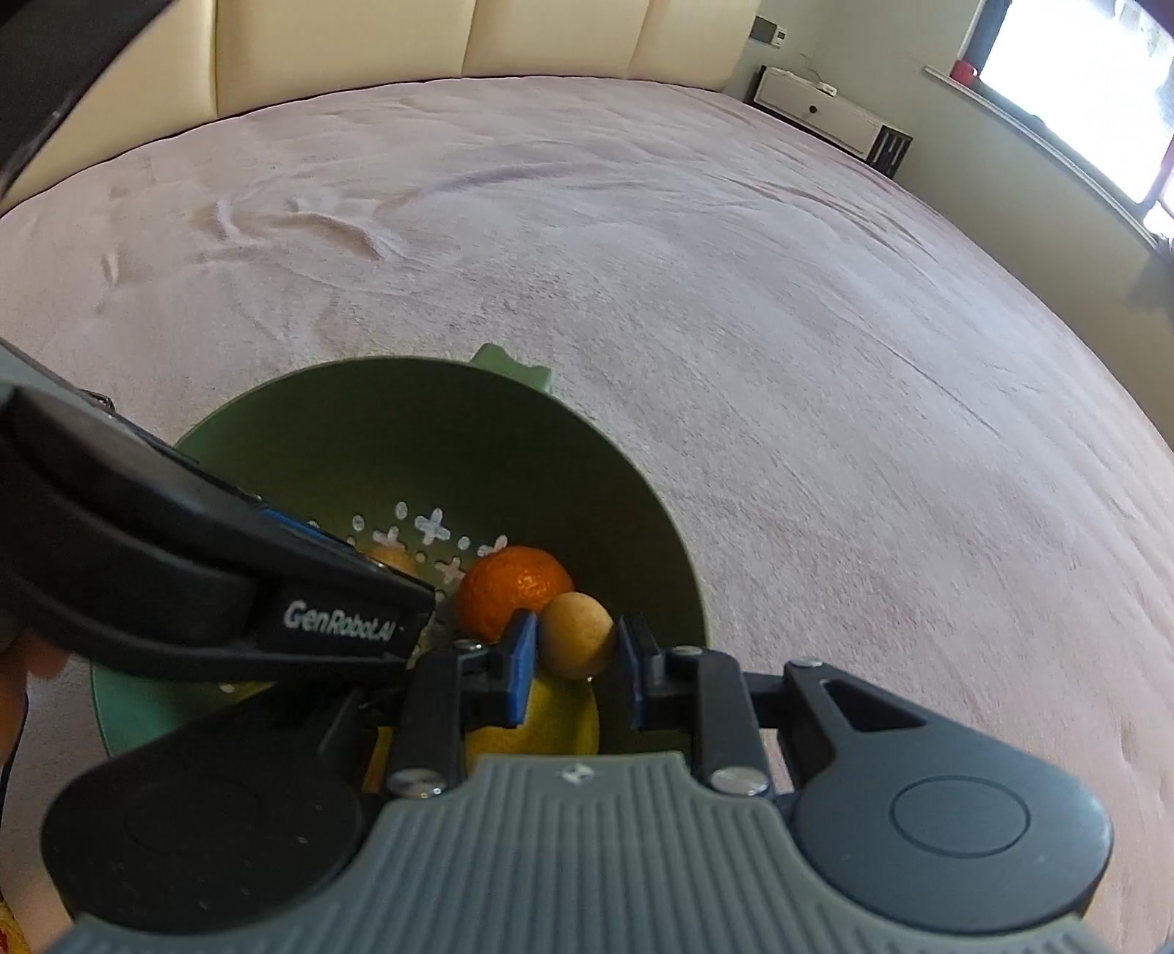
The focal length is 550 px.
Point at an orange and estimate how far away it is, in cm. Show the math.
Pixel: (510, 590)
Endpoints: (455, 620), (554, 557)
Size in the image = sqrt((554 - 455)^2 + (620 - 557)^2) = 117 px
Actual size: about 4.4 cm
Distance from the camera = focal length * actual size / size in the image = 550 * 4.4 / 117 = 20.7 cm
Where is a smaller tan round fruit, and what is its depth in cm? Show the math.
Pixel: (577, 635)
Endpoints: (576, 592), (576, 681)
Size in the image = 681 - 592 = 89 px
Actual size: about 2.4 cm
Distance from the camera = focal length * actual size / size in the image = 550 * 2.4 / 89 = 14.8 cm
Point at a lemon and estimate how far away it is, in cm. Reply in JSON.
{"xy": [543, 723], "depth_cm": 14.1}
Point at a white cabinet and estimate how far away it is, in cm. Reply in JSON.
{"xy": [821, 110], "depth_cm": 132.6}
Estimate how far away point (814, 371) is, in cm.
40.4
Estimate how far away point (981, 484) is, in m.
0.375
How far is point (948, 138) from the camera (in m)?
1.328
